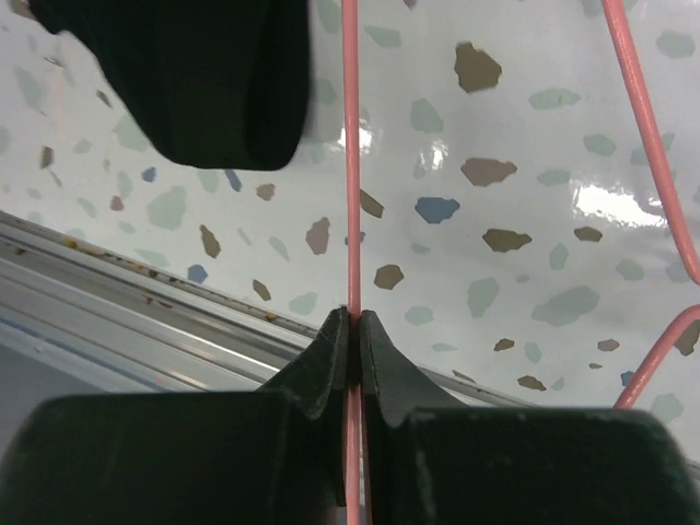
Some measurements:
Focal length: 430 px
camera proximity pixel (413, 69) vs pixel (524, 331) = Pixel (413, 69).
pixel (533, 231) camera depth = 178 mm.
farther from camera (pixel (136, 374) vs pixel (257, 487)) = Pixel (136, 374).
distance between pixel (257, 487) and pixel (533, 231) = 171 mm.
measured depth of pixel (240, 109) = 174 mm.
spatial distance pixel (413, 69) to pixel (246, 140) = 74 mm.
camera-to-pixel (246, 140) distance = 181 mm.
